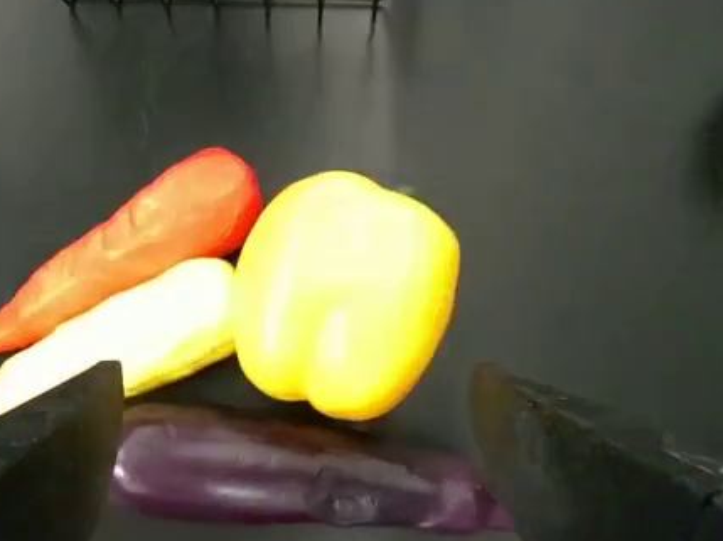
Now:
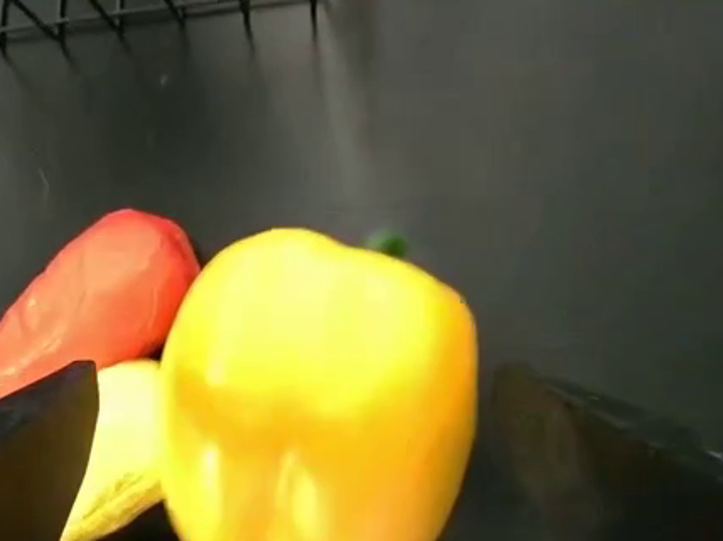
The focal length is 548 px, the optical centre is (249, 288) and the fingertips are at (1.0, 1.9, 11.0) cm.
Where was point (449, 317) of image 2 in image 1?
[445, 237]
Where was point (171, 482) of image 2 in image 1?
[240, 339]
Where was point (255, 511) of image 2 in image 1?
[298, 360]
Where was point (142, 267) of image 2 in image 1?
[227, 191]
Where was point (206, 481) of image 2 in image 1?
[267, 338]
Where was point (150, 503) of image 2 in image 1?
[213, 359]
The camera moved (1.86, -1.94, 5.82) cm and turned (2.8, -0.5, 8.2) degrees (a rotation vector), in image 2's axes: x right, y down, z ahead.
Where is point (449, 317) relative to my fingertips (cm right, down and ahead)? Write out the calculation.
In image 1: (445, 237)
Lens distortion: small
With the camera's turn undone = (445, 237) rotated by (-2.8, 0.5, -8.2) degrees = (442, 236)
Disparity in y = 236 − 317 = -81 px
Pixels from centre = 236 − 288 = -52 px
Depth = (focal length × move down − pixels from centre × move ahead) ÷ disparity = (548 × (-1.94) − (-52) × 5.82) ÷ (-81) = (-1063.12 − (-302.64)) ÷ (-81) = -760.48 ÷ (-81) = 9.4 cm
Right of the camera = (x − centre x) × depth ÷ focal length = (449 − 249) × 9.4 ÷ 548 = 3.4 cm
Down from the camera = (y − centre y) × depth ÷ focal length = (317 − 288) × 9.4 ÷ 548 = 0.5 cm
From the fingertips = (right, down, depth) − fingertips = (3.4, 0.5, 9.4) − (1.0, 1.9, 11.0) = (2.4, -1.4, -1.6) cm
If I closed now, would that point be between the fingertips? no
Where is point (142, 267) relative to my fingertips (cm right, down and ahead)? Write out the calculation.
In image 1: (227, 191)
Lens distortion: small
With the camera's turn undone = (227, 191) rotated by (-2.8, 0.5, -8.2) degrees = (220, 222)
Disparity in x = 220 − 142 = 78 px
Pixels from centre = 220 − 249 = -29 px
Depth = (focal length × move right − pixels from centre × move ahead) ÷ disparity = (548 × 1.86 − (-29) × 5.82) ÷ 78 = (1019.28 − (-168.78)) ÷ 78 = 1188.06 ÷ 78 = 15.2 cm
Right of the camera = (x − centre x) × depth ÷ focal length = (142 − 249) × 15.2 ÷ 548 = -3.0 cm
Down from the camera = (y − centre y) × depth ÷ focal length = (267 − 288) × 15.2 ÷ 548 = -0.6 cm
From the fingertips = (right, down, depth) − fingertips = (-3.0, -0.6, 15.2) − (1.0, 1.9, 11.0) = (-4.0, -2.5, 4.2) cm
If I closed now, would that point be between the fingertips? no
